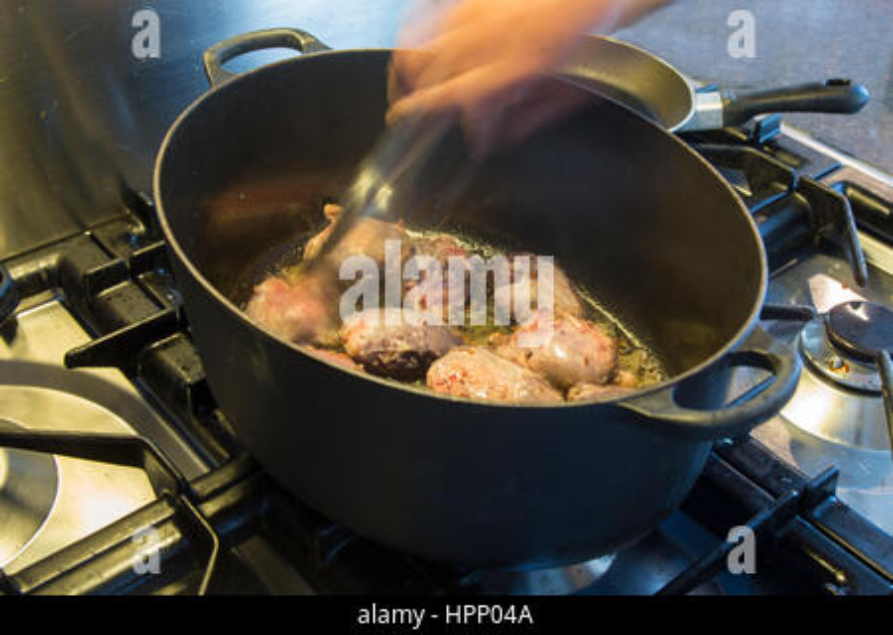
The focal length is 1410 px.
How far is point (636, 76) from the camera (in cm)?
90.1
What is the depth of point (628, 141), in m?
0.779
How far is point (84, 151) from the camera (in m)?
0.834
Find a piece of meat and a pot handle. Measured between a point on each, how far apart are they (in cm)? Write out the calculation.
Piece of meat: pixel (489, 378), depth ≈ 70.9 cm
Pot handle: pixel (743, 405), depth ≈ 57.3 cm
Offset in the image plane ≈ 9.9 cm
Depth offset = 70.9 - 57.3 = 13.6 cm
Straight-line distance = sqrt(offset in the image plane^2 + depth offset^2) = sqrt(9.9^2 + 13.6^2) = 16.8 cm
